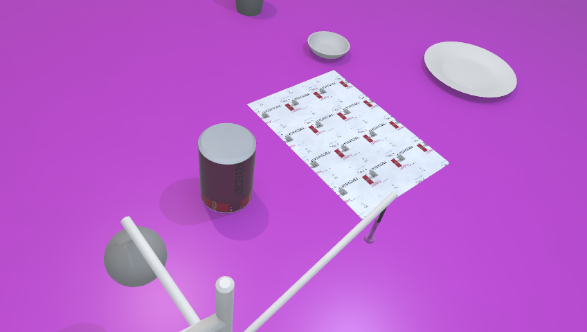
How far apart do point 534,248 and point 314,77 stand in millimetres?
477

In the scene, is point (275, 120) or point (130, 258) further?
point (275, 120)

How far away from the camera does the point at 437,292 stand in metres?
0.58

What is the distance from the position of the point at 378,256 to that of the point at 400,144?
23.6 cm

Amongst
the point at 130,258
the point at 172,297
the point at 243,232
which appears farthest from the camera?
the point at 243,232

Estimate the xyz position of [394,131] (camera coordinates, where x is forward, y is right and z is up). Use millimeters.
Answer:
(786, 178, 62)

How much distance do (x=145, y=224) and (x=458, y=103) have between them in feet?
2.03

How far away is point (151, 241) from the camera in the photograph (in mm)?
409

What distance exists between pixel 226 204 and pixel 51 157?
27.6cm

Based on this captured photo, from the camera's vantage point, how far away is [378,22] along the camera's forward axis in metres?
1.04

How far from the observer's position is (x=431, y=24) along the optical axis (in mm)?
1063

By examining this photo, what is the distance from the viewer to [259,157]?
0.70m

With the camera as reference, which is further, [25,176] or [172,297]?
[25,176]

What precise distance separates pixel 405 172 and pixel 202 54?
451 mm

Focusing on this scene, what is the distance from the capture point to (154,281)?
0.54 metres

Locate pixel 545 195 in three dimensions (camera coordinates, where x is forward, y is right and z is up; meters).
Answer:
(0.724, 0.411, -0.048)

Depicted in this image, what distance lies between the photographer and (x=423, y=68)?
0.93m

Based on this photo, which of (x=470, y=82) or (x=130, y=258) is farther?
(x=470, y=82)

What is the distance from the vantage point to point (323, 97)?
82.6cm

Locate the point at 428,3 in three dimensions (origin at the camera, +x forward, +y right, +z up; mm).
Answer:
(1137, 347, 418)

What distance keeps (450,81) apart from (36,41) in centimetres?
80.5

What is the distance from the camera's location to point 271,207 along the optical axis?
2.103 ft

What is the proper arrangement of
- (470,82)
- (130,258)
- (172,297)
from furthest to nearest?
(470,82) > (130,258) > (172,297)
